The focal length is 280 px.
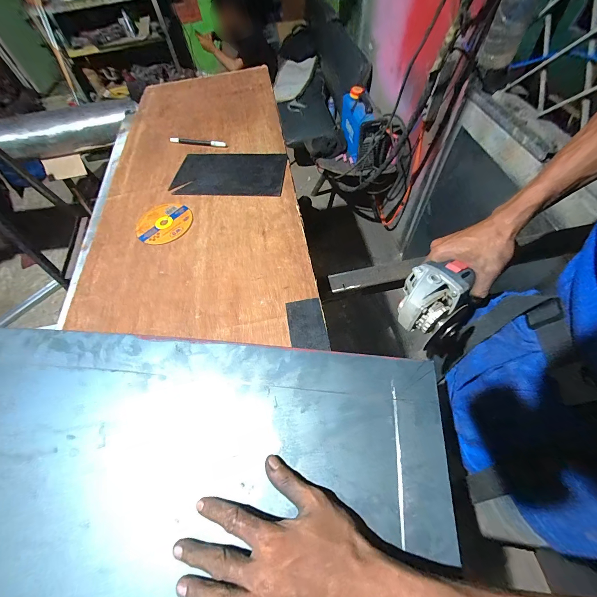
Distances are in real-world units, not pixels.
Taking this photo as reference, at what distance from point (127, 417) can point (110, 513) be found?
9.3cm

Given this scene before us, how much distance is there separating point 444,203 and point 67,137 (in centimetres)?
206.0

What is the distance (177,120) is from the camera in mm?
725

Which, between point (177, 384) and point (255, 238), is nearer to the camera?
point (177, 384)

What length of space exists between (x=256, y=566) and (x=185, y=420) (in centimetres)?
16.0

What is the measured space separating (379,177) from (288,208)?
1.011 meters

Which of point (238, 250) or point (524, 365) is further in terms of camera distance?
point (238, 250)

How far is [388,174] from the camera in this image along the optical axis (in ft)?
4.441

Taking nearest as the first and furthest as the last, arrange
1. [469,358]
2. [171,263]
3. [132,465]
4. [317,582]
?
[317,582] → [132,465] → [469,358] → [171,263]

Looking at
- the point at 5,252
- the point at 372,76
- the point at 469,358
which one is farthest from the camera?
the point at 5,252

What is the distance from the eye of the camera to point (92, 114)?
1.547 m

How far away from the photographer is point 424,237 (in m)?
1.342

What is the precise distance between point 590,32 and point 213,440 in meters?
1.066

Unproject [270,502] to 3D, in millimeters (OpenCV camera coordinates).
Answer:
(-29, 204, 277)

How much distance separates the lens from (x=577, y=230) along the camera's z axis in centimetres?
53.2

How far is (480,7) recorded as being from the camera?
2.594ft

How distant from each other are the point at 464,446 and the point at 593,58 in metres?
0.888

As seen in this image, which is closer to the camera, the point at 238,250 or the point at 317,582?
the point at 317,582

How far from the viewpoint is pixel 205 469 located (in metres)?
0.296

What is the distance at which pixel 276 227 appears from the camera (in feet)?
1.606

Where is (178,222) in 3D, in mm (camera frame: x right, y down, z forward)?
(-221, -141, 509)

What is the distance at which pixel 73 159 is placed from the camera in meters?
1.669

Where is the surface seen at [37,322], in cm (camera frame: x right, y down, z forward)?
(-158.1, 14.8, 167.7)
